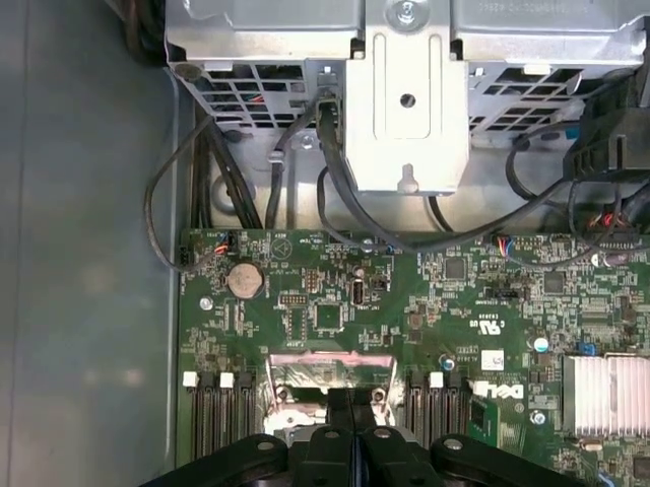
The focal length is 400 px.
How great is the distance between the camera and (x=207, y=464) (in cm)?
9.4

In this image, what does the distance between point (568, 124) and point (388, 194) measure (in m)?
0.13

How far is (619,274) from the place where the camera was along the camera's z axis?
0.23m

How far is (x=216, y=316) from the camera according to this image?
9.35 inches

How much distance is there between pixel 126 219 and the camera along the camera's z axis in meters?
0.18

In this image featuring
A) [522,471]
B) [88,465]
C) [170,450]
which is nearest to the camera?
[522,471]

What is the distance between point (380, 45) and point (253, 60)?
0.168 ft

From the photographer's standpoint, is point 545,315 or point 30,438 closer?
point 30,438

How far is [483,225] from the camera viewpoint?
0.23 metres

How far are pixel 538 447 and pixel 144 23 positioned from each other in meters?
0.30

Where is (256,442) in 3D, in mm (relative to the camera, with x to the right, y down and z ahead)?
(-17, 51, 104)

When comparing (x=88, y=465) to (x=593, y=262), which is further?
(x=593, y=262)

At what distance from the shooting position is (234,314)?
23.7cm

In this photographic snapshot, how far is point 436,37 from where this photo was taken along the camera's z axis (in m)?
0.16

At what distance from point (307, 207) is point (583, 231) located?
0.534ft

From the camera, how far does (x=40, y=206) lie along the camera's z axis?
0.12m

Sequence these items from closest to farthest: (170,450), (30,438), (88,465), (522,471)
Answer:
(522,471) → (30,438) → (88,465) → (170,450)

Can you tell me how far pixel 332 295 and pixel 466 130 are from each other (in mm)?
120

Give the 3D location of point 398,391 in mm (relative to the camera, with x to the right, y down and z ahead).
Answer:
(44, 83, 233)

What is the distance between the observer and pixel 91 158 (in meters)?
0.15

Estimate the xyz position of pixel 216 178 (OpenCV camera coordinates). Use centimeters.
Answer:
(-6.7, -4.4, 25.5)

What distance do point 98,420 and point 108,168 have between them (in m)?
0.10

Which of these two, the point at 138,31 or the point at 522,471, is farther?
the point at 138,31
